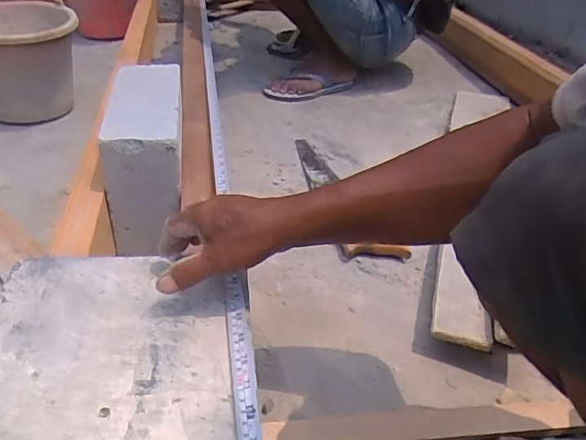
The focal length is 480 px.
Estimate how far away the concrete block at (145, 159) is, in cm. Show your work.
Edges: (139, 64), (139, 255)
True size ≈ 29.2 cm
Size in pixels = 255 - 64 = 191 px
Depth = focal length × true size / size in pixels = 480 × 29.2 / 191 = 73.4 cm
